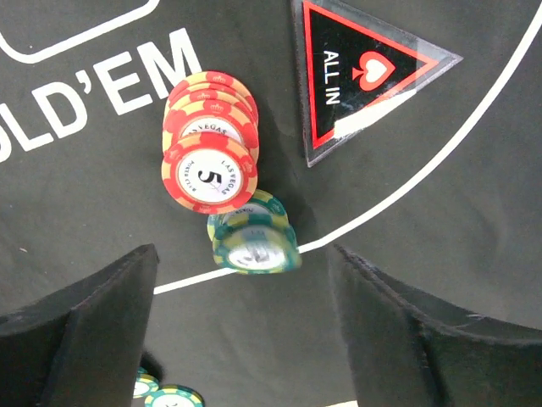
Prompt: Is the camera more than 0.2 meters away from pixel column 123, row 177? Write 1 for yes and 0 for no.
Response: 0

